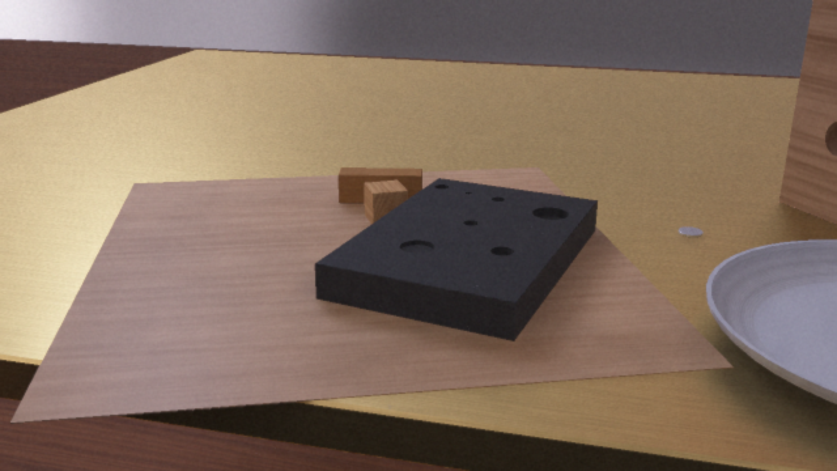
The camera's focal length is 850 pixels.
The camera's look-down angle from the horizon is 21 deg.
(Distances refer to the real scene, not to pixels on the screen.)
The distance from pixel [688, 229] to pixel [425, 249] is 8.8 inches.
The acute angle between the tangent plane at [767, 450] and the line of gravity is 90 deg.
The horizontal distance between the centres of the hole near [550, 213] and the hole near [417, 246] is 4.6 inches.
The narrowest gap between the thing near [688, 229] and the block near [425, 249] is 2.5 inches.
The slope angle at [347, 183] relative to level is 90 deg.
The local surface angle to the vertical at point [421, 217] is 90 deg.
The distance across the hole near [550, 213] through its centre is 1.0 inches.
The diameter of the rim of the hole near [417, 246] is 0.9 inches.
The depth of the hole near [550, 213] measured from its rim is 0.3 inches.
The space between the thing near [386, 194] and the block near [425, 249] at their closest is 0.2 inches.
